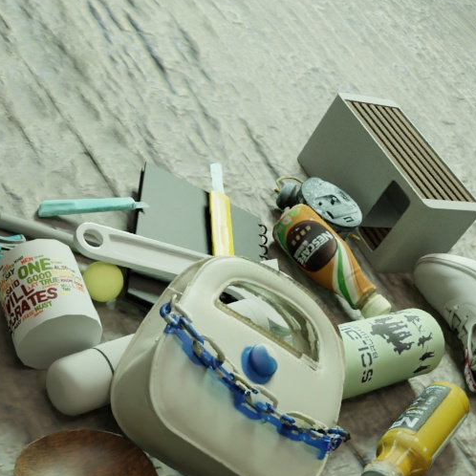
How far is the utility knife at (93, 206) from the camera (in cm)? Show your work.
Edges: (36, 213), (148, 203)
Physical size parallel to the image plane ≈ 11.9 cm
Size in the image = √((148 − 36)² + (213 − 203)²) = 112 px
Focal length ≈ 880 px
Distance = focal length × physical size / size in the image = 880 × 11.9 / 112 = 93.5 cm
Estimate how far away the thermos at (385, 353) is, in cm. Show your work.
Edges: (345, 362), (445, 340)
Physical size parallel to the image plane ≈ 10.7 cm
Size in the image = √((445 − 345)² + (362 − 340)²) = 102 px
Distance = focal length × physical size / size in the image = 880 × 10.7 / 102 = 92.3 cm
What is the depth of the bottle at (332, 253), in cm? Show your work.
Edges: (282, 212), (384, 314)
Physical size parallel to the image plane ≈ 17.1 cm
Size in the image = √((384 − 282)² + (314 − 212)²) = 144 px
Distance = focal length × physical size / size in the image = 880 × 17.1 / 144 = 104.5 cm
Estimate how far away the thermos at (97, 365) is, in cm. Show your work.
Edges: (48, 397), (276, 313)
Physical size parallel to the image plane ≈ 22.1 cm
Size in the image = √((276 − 48)² + (397 − 313)²) = 243 px
Distance = focal length × physical size / size in the image = 880 × 22.1 / 243 = 80.0 cm
